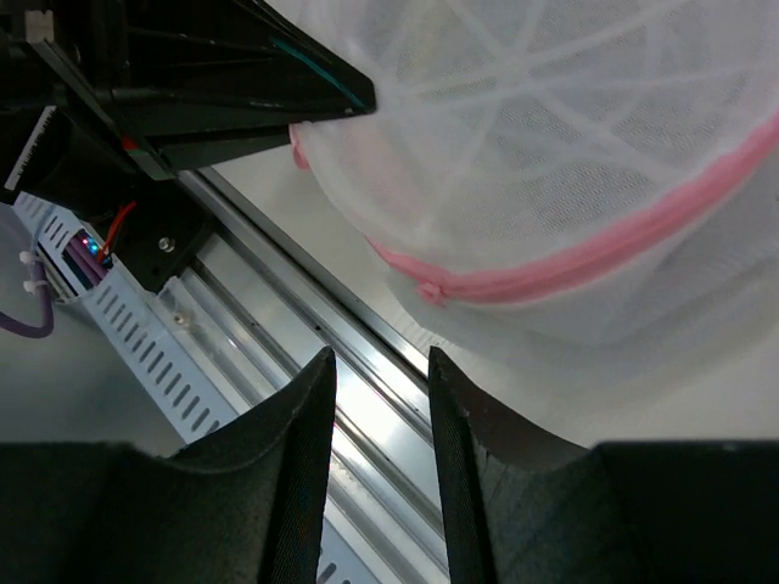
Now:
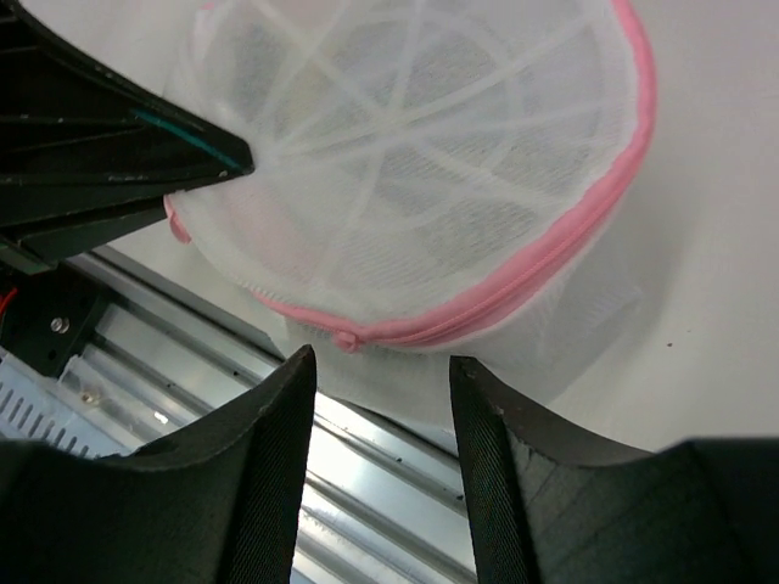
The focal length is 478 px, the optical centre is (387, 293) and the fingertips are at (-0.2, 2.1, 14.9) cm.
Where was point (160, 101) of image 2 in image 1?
[297, 32]
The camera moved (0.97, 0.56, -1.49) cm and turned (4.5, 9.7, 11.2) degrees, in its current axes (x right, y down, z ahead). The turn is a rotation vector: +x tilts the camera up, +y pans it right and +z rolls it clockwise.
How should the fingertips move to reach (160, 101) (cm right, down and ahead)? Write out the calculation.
Same point in image 1: (297, 32)
Lens distortion: small
Corrected for the turn = (297, 32) rotated by (-4.5, -9.7, -11.2) degrees = (168, 96)
Parallax in x = 168 - 160 = 8 px, too small to triangulate
Estimated depth ≈ 15.4 cm
Right of the camera = (x - centre x) · depth / focal length = (160 - 387) · 15.4 / 478 = -7.3 cm
Down from the camera = (y - centre y) · depth / focal length = (101 - 293) · 15.4 / 478 = -6.2 cm
Offset = (right, down, depth) - fingertips = (-7.3, -6.2, 15.4) - (-0.2, 2.1, 14.9) = (-7.1, -8.3, 0.5) cm
Would closing now pinch that exact spot? no
